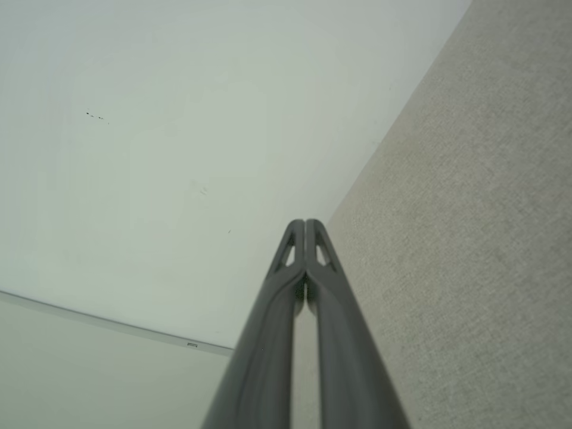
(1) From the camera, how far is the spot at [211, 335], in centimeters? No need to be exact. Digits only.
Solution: 112
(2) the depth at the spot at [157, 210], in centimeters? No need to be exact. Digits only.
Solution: 77
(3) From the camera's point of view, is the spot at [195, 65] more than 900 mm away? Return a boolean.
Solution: false
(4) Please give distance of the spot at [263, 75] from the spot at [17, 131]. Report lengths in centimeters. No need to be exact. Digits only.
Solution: 55
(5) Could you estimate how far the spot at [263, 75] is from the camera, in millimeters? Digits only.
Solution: 544
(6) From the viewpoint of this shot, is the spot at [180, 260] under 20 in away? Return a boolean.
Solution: false
